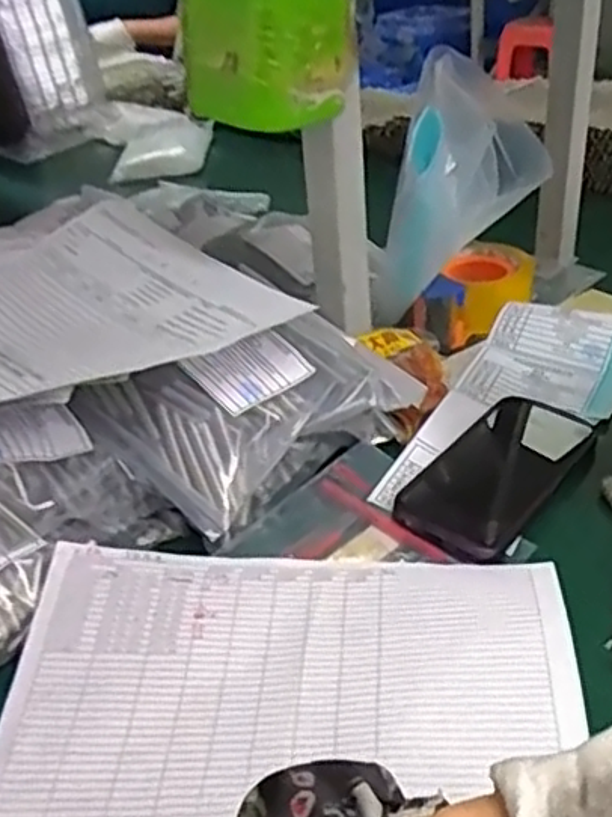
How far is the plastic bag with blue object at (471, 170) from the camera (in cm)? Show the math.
Endpoints: (450, 48), (386, 325)
Physical span ≈ 22.4 cm
Apparent span = sqrt((450 - 386)^2 + (325 - 48)^2) = 284 px
Focal length ≈ 870 px
Depth = focal length * physical span / apparent span = 870 * 22.4 / 284 = 68.6 cm
